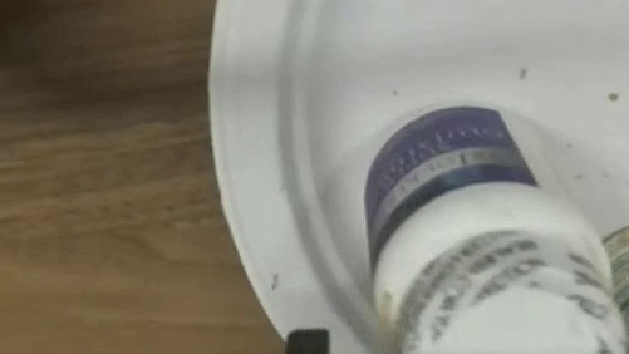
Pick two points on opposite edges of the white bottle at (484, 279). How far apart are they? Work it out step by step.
Actual size ≈ 4.3 cm
Edges: (375, 305), (605, 252)
Size in the image = sqrt((605 - 375)^2 + (305 - 252)^2) = 236 px
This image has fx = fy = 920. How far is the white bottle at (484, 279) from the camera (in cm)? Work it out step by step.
Distance = focal length * actual size / size in the image = 920 * 4.3 / 236 = 16.8 cm
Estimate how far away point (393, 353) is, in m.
0.167
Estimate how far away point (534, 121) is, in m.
0.226
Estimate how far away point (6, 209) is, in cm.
24.2
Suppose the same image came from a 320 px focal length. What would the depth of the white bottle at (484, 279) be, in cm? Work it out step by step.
Distance = focal length * actual size / size in the image = 320 * 4.3 / 236 = 5.8 cm
